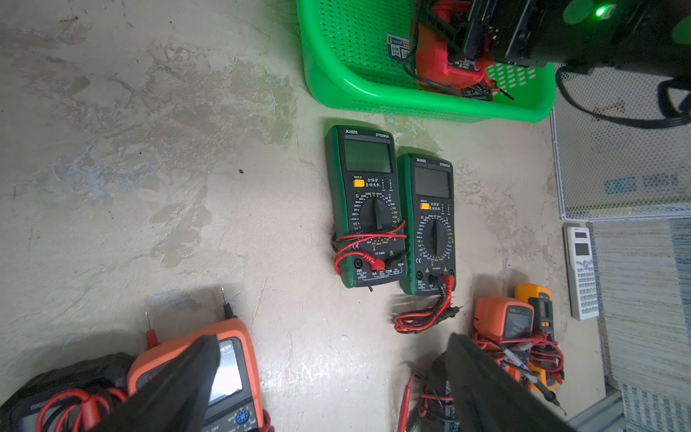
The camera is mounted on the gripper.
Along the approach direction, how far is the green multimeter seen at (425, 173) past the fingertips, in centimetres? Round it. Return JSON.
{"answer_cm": 24}
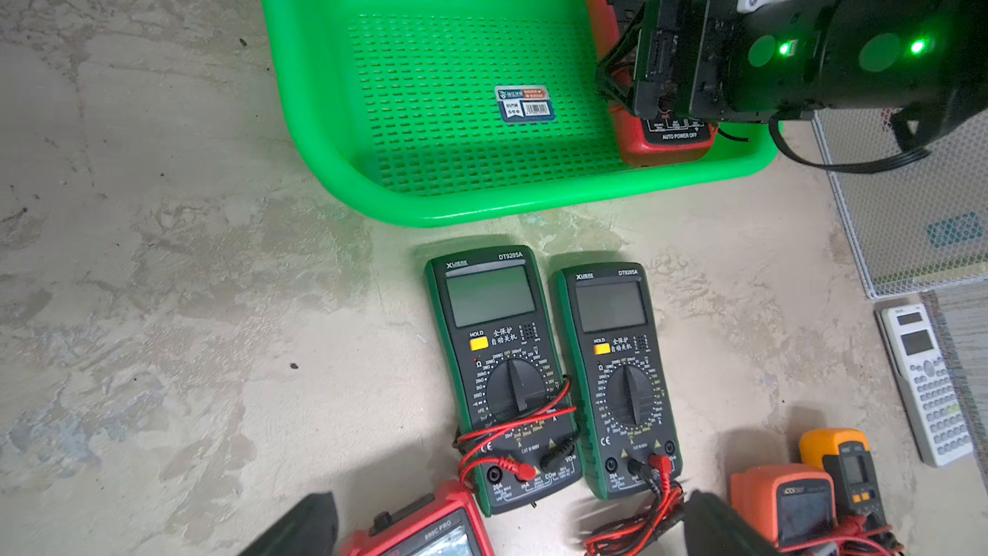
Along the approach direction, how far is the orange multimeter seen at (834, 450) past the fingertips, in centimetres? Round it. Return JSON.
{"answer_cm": 17}
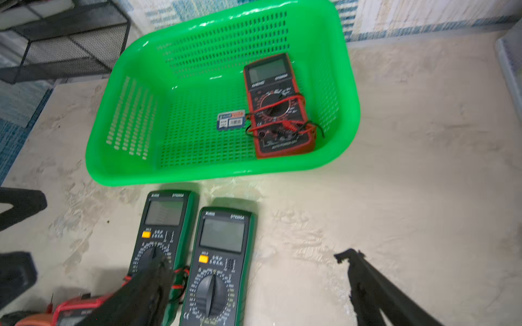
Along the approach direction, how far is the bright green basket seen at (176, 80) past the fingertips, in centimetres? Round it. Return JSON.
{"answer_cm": 37}
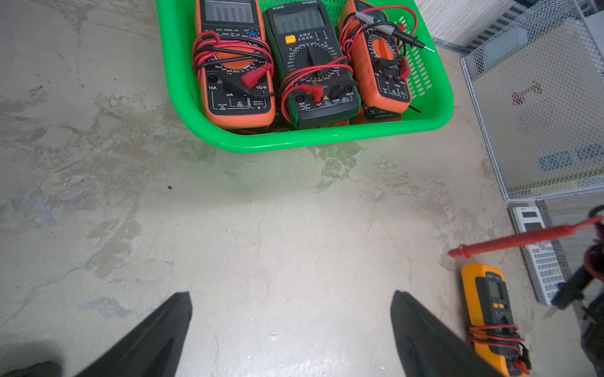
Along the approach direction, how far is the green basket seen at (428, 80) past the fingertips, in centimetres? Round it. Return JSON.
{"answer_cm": 29}
